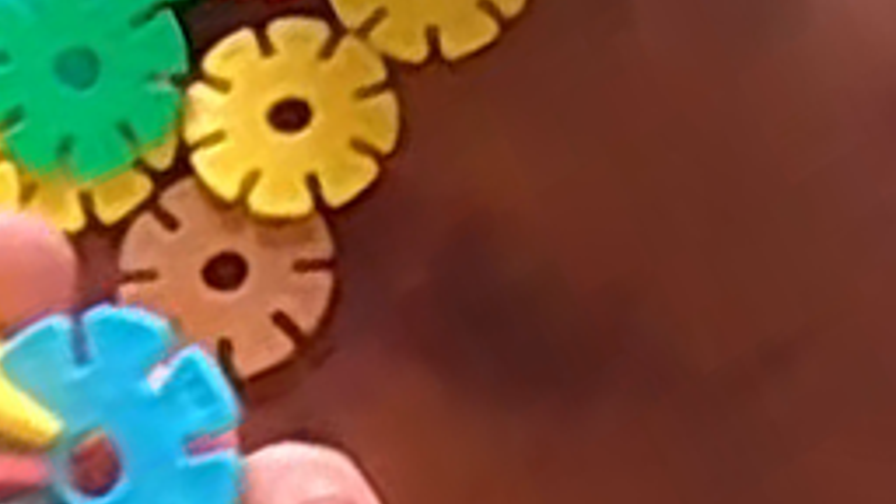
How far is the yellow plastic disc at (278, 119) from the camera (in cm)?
35.0
